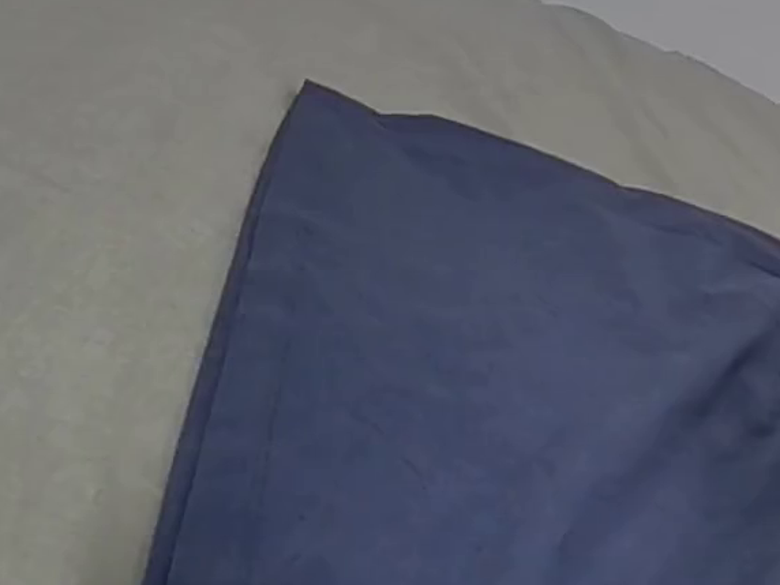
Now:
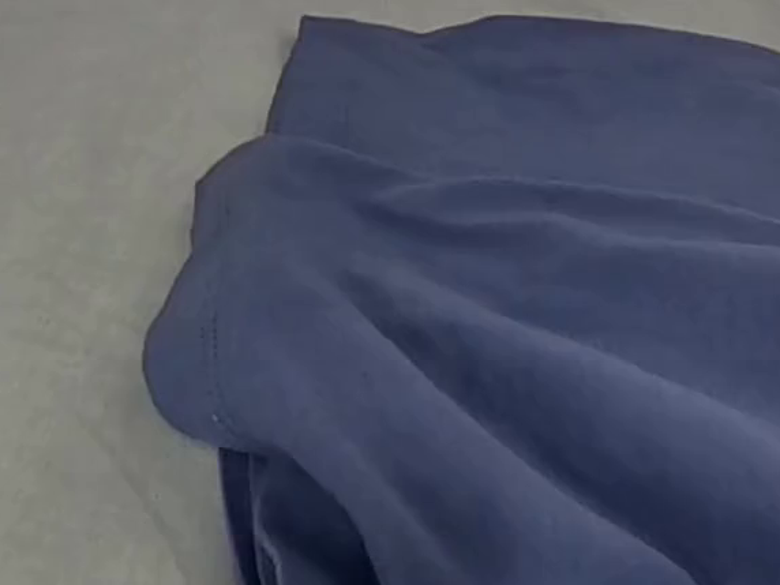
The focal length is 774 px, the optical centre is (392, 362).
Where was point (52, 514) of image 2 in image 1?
[121, 309]
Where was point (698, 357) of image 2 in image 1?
[482, 328]
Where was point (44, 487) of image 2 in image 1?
[117, 296]
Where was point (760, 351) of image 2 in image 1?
[519, 335]
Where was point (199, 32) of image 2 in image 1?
[226, 64]
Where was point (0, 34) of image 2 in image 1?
[79, 18]
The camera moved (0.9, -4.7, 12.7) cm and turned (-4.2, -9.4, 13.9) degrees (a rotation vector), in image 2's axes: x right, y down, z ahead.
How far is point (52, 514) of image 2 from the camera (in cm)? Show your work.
Match in image 1: (121, 309)
Lens distortion: too large to triangulate
Depth ≈ 13.2 cm
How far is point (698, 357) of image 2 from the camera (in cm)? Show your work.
Match in image 1: (482, 328)
Lens distortion: too large to triangulate
Depth ≈ 15.8 cm
